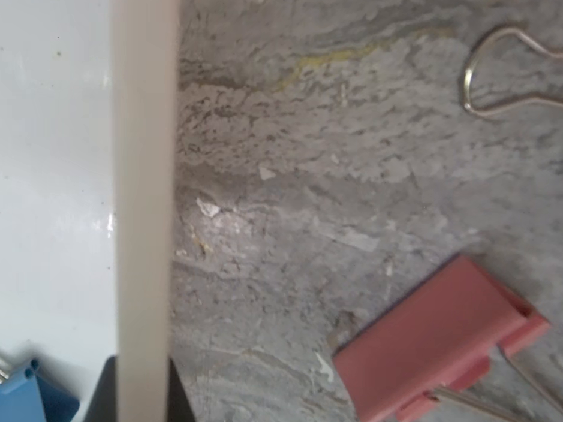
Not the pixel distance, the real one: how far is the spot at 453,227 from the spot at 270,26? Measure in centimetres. The vector from the spot at 453,227 to the spot at 270,26 has a length of 7.4cm.
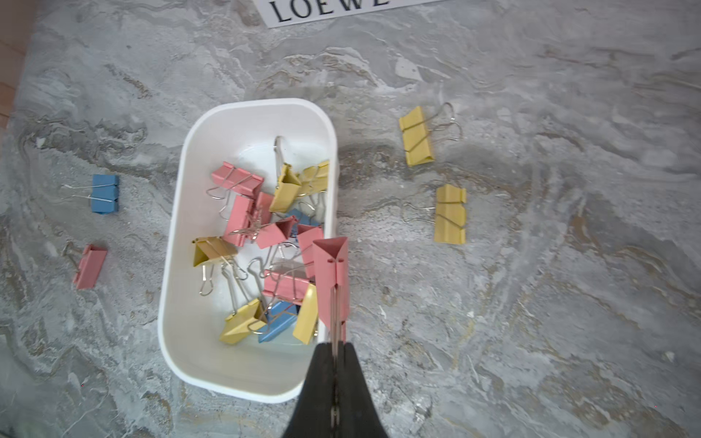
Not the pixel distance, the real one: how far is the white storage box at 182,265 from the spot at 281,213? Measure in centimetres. The vector from the white storage box at 182,265 to the spot at 281,213 has a length of 10.9cm.
